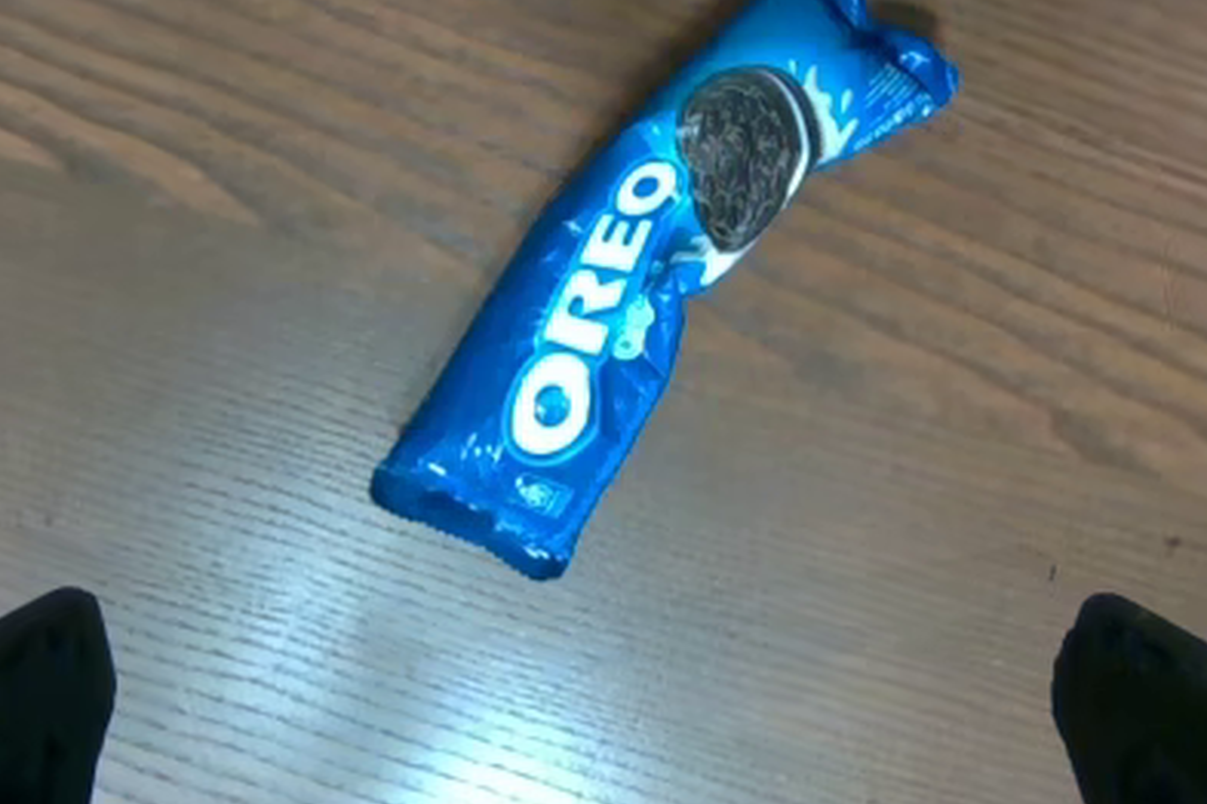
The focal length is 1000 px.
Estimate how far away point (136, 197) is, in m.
0.291
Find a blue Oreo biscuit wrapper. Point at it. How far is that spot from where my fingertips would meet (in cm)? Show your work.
Where the fingertips would meet: at (570, 650), depth: about 9.5 cm
Blue Oreo biscuit wrapper: at (806, 81), depth: about 26.1 cm
Forward = object depth - fingertip depth = 26.1 - 9.5 = 16.6 cm
Right of the fingertips: about 6.0 cm
Down from the fingertips: about -9.0 cm
Straight-line distance = sqrt(forward^2 + right^2 + down^2) = sqrt(16.6^2 + 6.0^2 + (-9.0)^2) = 19.8 cm
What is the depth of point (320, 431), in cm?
29.6
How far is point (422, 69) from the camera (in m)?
0.290
